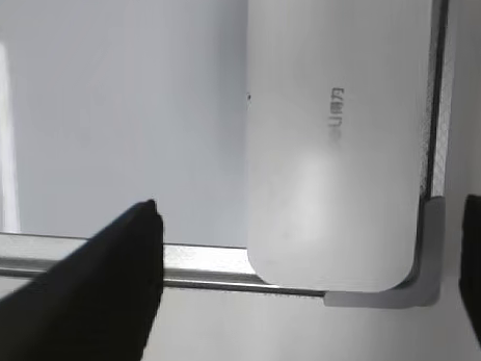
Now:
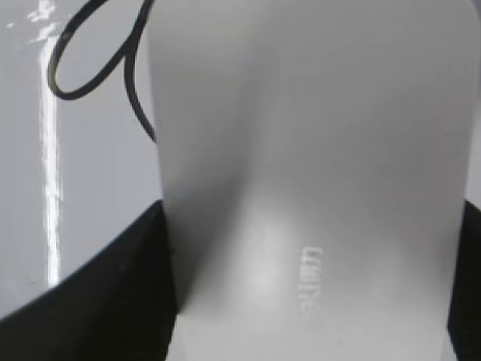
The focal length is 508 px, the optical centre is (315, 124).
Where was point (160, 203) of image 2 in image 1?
on the gripper
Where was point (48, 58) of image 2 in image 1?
out of view
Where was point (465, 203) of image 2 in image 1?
on the gripper
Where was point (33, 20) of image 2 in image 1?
out of view
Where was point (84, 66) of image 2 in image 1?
out of view
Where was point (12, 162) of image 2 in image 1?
out of view
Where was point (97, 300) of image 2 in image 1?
on the gripper
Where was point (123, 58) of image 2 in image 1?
out of view
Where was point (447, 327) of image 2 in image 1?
on the gripper
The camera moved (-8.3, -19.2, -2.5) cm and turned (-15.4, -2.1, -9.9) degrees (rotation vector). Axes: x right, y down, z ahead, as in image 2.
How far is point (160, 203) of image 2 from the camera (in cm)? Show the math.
Match in image 1: it moves with the camera, so can't triangulate
Depth by eye ≈ 11.3 cm
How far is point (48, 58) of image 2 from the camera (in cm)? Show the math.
Match in image 1: out of view, so can't triangulate
Depth by eye ≈ 17.7 cm
